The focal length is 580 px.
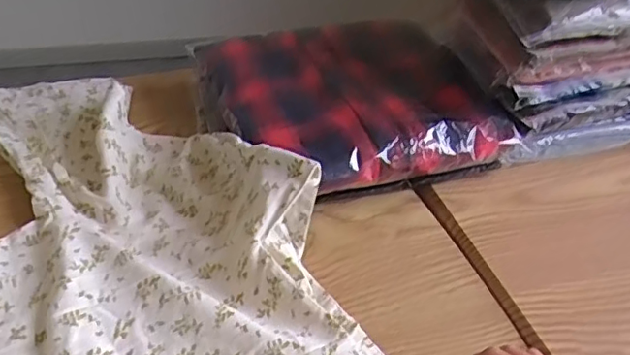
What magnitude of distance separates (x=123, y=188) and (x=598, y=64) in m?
0.48

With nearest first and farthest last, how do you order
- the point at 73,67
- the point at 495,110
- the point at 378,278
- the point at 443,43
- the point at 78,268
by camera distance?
1. the point at 78,268
2. the point at 378,278
3. the point at 495,110
4. the point at 443,43
5. the point at 73,67

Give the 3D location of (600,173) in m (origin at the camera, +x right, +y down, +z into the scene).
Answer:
(0.308, -0.005, 0.631)

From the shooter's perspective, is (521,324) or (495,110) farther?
(495,110)

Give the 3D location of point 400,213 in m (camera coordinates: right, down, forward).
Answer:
(0.082, 0.035, 0.556)

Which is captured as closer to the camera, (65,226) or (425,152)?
(65,226)

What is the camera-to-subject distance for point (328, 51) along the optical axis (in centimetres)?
62.4

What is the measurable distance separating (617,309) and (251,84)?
38.6 cm

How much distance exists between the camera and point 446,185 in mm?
587

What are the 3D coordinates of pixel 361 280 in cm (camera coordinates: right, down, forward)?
(3.9, 8.7, 49.3)

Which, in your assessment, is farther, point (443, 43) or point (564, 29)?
point (443, 43)

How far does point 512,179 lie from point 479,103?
0.292 ft

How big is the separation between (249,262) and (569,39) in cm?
35.4

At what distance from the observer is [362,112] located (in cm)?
55.3

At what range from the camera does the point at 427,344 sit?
17.74 inches

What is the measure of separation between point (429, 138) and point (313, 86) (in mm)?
134

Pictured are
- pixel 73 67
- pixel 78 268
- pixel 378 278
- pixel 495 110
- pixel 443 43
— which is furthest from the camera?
pixel 73 67

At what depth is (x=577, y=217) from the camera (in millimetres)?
568

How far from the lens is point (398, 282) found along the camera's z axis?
49.5 centimetres

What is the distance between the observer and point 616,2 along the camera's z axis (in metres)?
0.53

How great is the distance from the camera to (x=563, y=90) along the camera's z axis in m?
0.59

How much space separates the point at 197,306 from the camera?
16.96 inches

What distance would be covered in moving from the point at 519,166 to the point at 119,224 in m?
0.41
